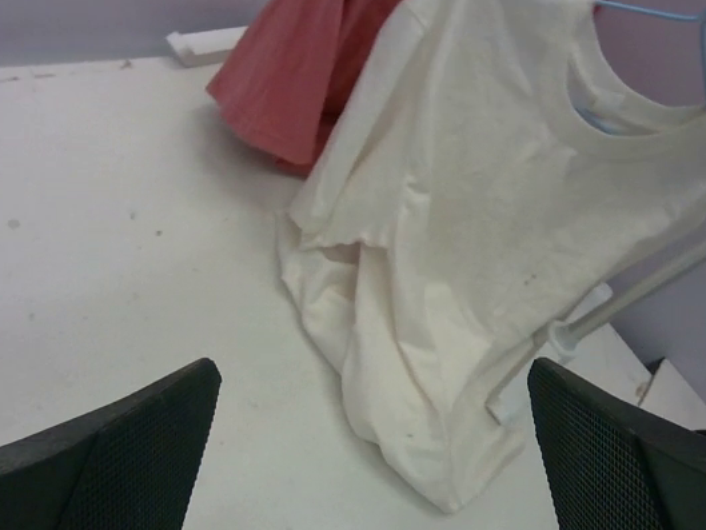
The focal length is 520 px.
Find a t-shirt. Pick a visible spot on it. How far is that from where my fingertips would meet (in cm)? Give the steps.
Where the fingertips would meet: at (366, 395), depth ≈ 14.8 cm
T-shirt: at (465, 204), depth ≈ 50.8 cm
Forward = object depth - fingertip depth = 50.8 - 14.8 = 36.0 cm
Right of the fingertips ≈ 7.6 cm
Down from the fingertips ≈ -12.7 cm
Total distance = sqrt(forward^2 + right^2 + down^2) = sqrt(36.0^2 + 7.6^2 + (-12.7)^2) = 38.9 cm
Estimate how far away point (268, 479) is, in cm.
42.1
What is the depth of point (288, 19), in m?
0.45
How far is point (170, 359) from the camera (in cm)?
42.7
